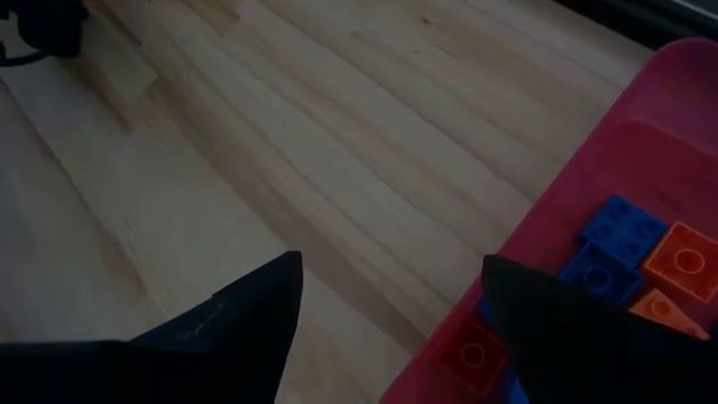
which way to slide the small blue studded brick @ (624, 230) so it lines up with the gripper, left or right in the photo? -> Left.
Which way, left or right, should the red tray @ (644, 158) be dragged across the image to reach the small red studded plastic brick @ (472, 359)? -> Left.
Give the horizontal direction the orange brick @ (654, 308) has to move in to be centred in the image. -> Left.
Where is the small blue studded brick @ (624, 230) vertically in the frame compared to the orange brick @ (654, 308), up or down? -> Up.
